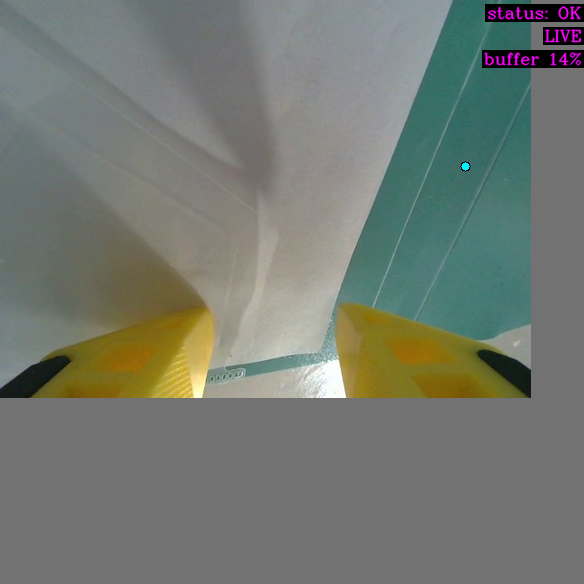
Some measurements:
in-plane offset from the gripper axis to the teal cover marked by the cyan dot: Right by 5.7 centimetres / up by 3.9 centimetres
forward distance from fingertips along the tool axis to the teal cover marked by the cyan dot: 2.2 centimetres
